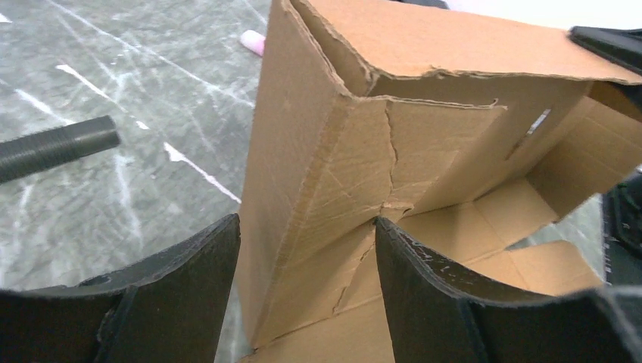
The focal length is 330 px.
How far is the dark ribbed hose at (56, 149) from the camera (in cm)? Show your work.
True span ≈ 2.4 cm
Endpoints: (50, 129), (61, 164)
Apparent span = √((61 - 50)² + (164 - 129)²) = 37 px
Distance = focal length · true span / apparent span = 330 · 2.4 / 37 = 21.4 cm
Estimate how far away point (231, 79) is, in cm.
33.0
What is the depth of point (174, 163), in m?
0.257
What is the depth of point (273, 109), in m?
0.119
